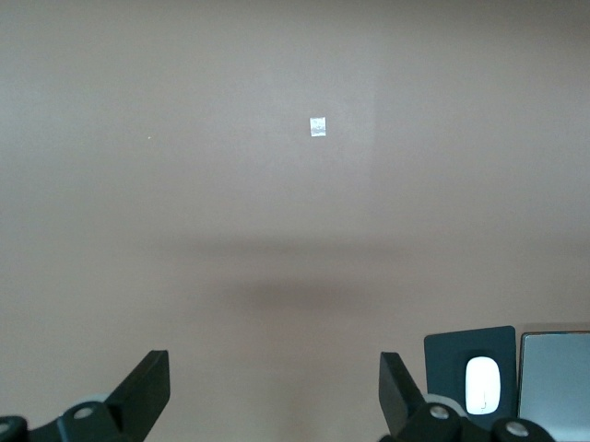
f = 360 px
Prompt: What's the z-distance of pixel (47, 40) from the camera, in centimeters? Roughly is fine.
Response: 57cm

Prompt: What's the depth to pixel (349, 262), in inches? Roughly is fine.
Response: 24in

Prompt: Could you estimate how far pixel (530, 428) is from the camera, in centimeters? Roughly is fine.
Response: 9cm

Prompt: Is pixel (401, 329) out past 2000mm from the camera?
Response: No

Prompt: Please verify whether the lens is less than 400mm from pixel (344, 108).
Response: No

